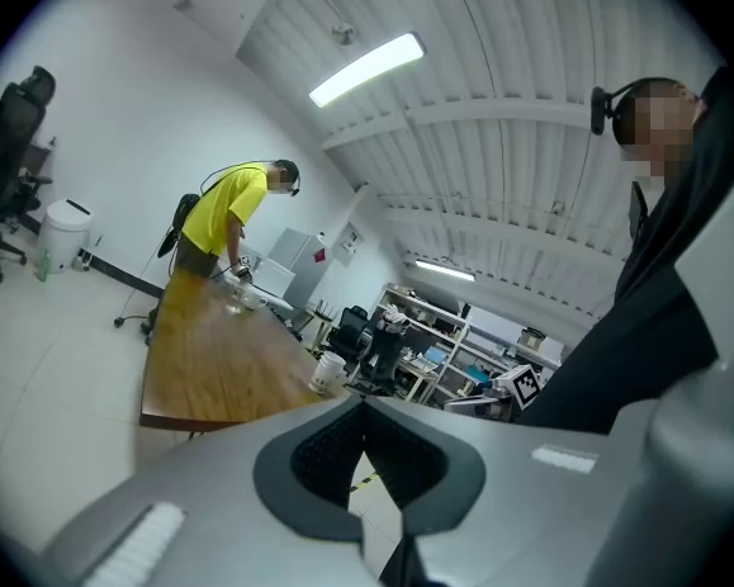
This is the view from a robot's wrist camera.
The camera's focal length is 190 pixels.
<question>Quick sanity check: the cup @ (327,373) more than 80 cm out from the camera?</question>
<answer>No</answer>
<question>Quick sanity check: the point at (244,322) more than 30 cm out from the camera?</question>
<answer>Yes</answer>
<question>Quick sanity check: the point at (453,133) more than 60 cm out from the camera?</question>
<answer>Yes</answer>
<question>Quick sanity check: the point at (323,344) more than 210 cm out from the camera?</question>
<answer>Yes</answer>
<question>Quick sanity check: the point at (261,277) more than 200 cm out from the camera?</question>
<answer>No</answer>
